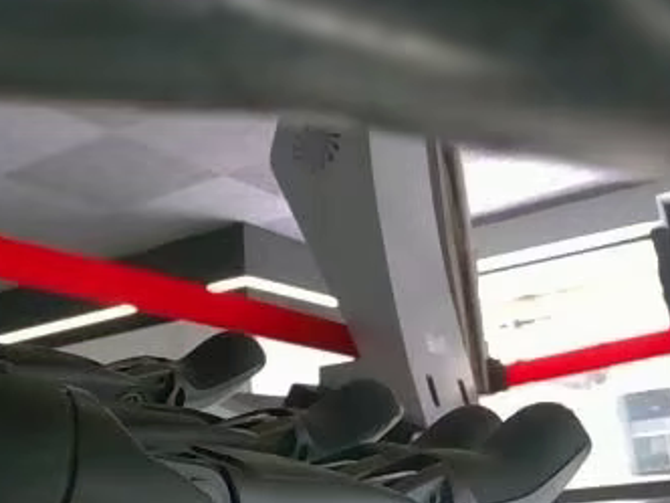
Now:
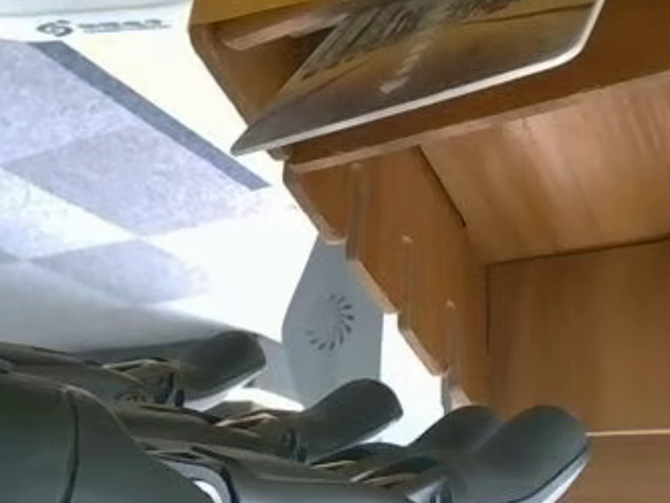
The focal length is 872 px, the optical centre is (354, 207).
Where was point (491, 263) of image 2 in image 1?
out of view
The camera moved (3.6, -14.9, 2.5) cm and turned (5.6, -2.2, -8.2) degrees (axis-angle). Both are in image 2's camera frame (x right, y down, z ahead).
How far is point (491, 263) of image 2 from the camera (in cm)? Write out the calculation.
Same point in image 1: out of view, so can't triangulate
Depth by eye: about 26.2 cm
